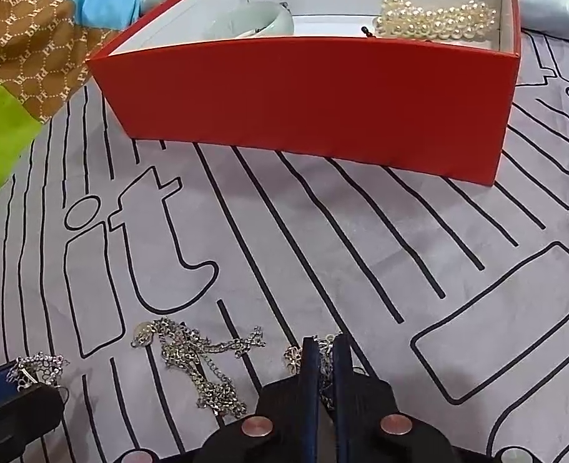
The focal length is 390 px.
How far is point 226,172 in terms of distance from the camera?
0.642ft

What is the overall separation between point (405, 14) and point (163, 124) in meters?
0.174

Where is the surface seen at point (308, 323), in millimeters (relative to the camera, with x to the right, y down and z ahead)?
(8, 34, 139)

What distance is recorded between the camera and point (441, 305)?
0.129 metres

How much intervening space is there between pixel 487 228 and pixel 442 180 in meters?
0.031

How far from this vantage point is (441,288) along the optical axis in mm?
132

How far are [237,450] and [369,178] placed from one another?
0.434 ft

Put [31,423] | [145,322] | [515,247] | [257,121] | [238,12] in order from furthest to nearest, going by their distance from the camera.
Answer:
[238,12]
[257,121]
[145,322]
[515,247]
[31,423]

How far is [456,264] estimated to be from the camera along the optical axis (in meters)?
0.136

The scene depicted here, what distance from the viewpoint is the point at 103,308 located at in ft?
0.546

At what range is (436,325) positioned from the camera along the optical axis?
12.5 centimetres

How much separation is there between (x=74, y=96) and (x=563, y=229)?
390 mm

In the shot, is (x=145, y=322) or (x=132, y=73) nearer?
(x=145, y=322)

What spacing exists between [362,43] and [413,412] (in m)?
0.128

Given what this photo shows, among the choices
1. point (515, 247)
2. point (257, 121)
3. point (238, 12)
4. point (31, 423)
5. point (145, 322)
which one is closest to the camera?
point (31, 423)

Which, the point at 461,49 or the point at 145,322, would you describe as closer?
the point at 461,49

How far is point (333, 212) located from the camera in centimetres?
16.4

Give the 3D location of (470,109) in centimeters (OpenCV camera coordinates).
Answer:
(6.8, -4.7, 12.8)

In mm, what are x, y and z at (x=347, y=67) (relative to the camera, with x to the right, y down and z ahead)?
(23, -63, 137)

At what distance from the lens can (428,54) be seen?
4.63 inches

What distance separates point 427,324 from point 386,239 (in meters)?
0.039

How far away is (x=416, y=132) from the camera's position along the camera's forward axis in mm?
149

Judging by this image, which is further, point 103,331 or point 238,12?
point 238,12
